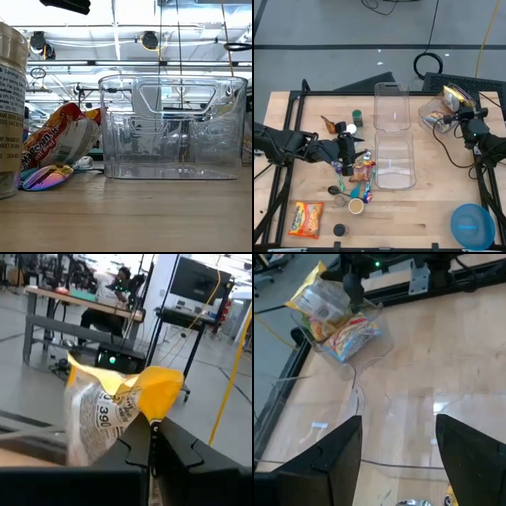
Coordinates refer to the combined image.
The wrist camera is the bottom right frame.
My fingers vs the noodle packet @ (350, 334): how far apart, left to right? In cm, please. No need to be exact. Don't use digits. Left by seven centimetres
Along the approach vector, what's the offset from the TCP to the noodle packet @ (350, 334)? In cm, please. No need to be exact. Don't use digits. Forty-one centimetres
